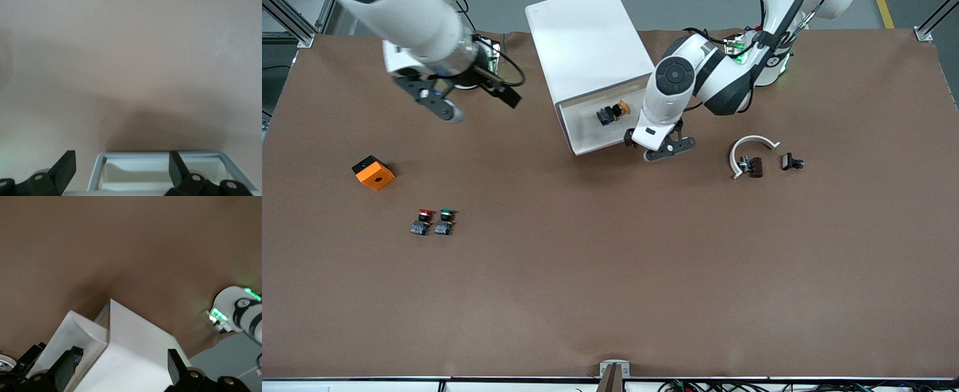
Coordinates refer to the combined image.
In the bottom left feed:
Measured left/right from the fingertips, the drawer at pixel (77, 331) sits 11.9 centimeters left.
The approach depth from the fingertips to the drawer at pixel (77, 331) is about 21.6 centimeters.
